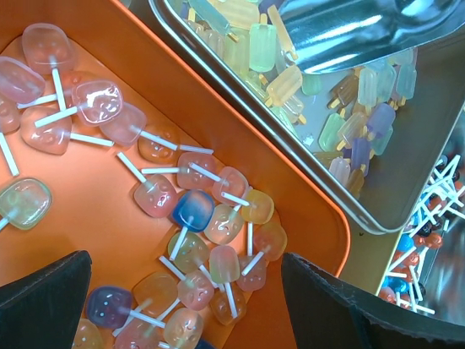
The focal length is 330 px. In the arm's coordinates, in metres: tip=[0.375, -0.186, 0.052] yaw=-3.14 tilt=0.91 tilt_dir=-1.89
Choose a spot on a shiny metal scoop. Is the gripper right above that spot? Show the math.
Shiny metal scoop: pixel (337, 34)
Spot straight below the gripper: (164, 250)
Error right in the image ≈ 0.104 m
Error up in the image ≈ 0.132 m
Image right, in the arm's axes = (cos(yaw), sin(yaw)) = (cos(-3.14), sin(-3.14)) = (-1.000, -0.002)
Image up, in the arm's axes = (-sin(yaw), cos(yaw)) = (0.002, -1.000)
Move = error right · image right + error up · image up = 0.104 · (-1.000, -0.002) + 0.132 · (0.002, -1.000) = (-0.104, -0.132) m
New position = tip + move = (0.375, -0.186) + (-0.104, -0.132) = (0.271, -0.318) m
Distance to move = √((-0.104)² + (-0.132)²) = 0.168 m
Lined up (within 0.02 m)? 0.168 ≥ 0.02, so no
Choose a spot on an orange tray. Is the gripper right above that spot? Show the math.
Orange tray: pixel (94, 215)
Spot straight below the gripper: (164, 250)
Error right in the image ≈ -0.037 m
Error up in the image ≈ 0.019 m
Image right, in the arm's axes = (cos(yaw), sin(yaw)) = (cos(-3.14), sin(-3.14)) = (-1.000, -0.002)
Image up, in the arm's axes = (-sin(yaw), cos(yaw)) = (0.002, -1.000)
Move = error right · image right + error up · image up = -0.037 · (-1.000, -0.002) + 0.019 · (0.002, -1.000) = (0.037, -0.019) m
New position = tip + move = (0.375, -0.186) + (0.037, -0.019) = (0.412, -0.205) m
Distance to move = √(0.037² + (-0.019)²) = 0.042 m
Lined up (within 0.02 m)? 0.042 ≥ 0.02, so no
